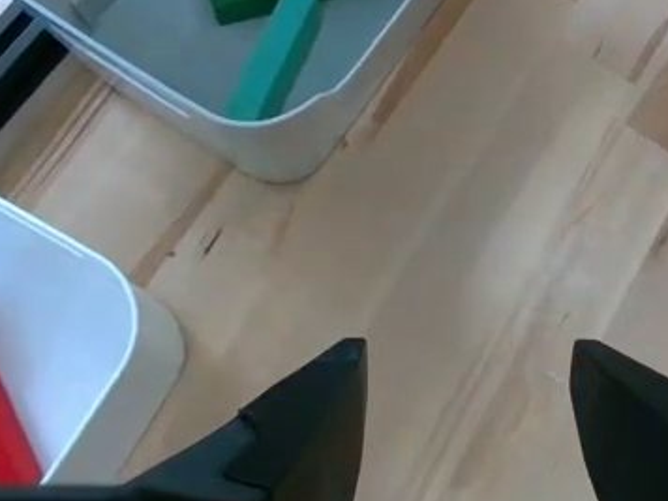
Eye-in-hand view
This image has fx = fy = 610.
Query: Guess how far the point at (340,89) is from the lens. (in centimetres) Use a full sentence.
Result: Measured from the camera, the point at (340,89) is 22.3 centimetres away.
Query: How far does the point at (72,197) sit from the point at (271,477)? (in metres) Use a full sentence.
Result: In the real scene, the point at (271,477) and the point at (72,197) are separated by 0.251 metres, point to point.
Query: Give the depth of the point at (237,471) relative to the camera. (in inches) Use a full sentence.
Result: Relative to the camera, the point at (237,471) sits at a depth of 2.5 inches.
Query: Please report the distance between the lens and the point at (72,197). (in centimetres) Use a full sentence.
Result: Along the camera's viewing axis, the point at (72,197) is 28.4 centimetres out.
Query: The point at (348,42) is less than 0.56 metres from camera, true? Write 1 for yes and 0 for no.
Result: 1
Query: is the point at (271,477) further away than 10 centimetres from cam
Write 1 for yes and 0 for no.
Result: 0
